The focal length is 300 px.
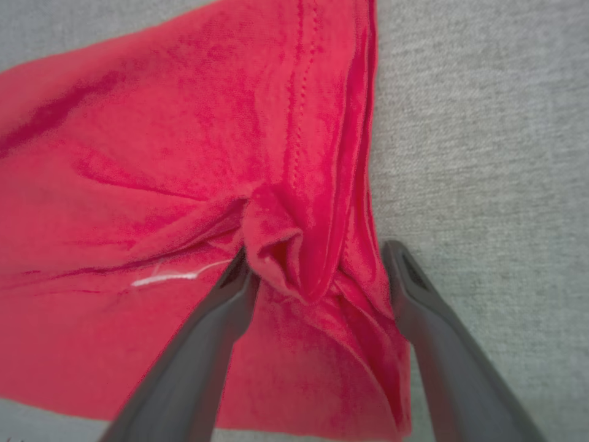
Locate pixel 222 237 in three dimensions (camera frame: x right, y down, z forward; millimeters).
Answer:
(-25, 6, 108)

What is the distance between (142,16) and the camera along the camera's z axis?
0.112 m

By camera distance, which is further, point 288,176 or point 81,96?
point 81,96

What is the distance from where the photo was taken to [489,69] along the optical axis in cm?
7.8

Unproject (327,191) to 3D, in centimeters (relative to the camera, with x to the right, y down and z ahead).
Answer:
(1.0, -0.9, 9.2)

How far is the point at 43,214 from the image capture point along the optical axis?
0.415 feet

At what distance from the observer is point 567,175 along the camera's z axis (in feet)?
0.243

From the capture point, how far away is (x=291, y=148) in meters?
0.095

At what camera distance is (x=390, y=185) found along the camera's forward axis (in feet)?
0.291

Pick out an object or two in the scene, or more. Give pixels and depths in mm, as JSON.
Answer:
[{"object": "garment", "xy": [134, 153], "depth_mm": 116}]

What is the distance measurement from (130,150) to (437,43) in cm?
11.0

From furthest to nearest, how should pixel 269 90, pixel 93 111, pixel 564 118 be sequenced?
pixel 93 111
pixel 269 90
pixel 564 118

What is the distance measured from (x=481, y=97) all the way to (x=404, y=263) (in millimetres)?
51

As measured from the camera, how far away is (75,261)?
123 mm

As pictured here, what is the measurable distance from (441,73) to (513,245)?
0.171 feet

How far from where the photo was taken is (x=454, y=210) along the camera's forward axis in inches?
3.28

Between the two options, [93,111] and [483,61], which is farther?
[93,111]

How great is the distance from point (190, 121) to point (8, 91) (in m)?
0.089
